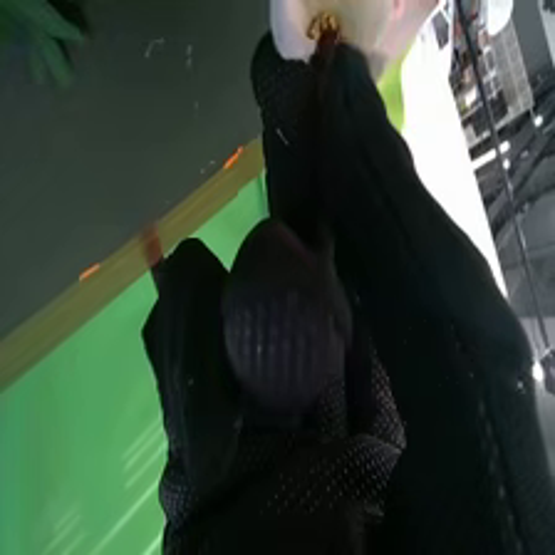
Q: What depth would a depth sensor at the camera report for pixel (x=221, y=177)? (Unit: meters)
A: Looks like 0.328 m.
